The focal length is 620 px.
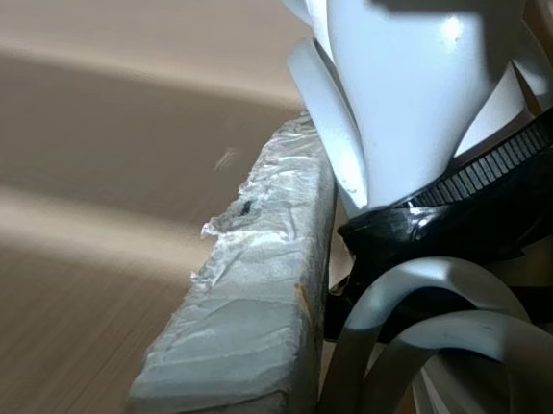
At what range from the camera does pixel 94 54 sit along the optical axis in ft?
1.073

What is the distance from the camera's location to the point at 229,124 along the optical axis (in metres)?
0.294

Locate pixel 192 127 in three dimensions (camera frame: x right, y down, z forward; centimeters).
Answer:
(-3.7, -3.7, 29.3)

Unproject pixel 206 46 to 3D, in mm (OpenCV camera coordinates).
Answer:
(-33, -77, 302)

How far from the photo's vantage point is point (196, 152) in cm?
27.9

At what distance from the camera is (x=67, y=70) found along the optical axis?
1.083 ft

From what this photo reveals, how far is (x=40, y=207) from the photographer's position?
10.15 inches

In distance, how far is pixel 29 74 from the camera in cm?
33.0

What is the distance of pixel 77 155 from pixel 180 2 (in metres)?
0.084

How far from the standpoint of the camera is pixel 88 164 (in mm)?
277

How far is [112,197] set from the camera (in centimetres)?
26.0

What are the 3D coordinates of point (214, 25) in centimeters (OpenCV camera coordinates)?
(-2.8, -8.6, 29.5)

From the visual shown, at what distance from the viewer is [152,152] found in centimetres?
28.0
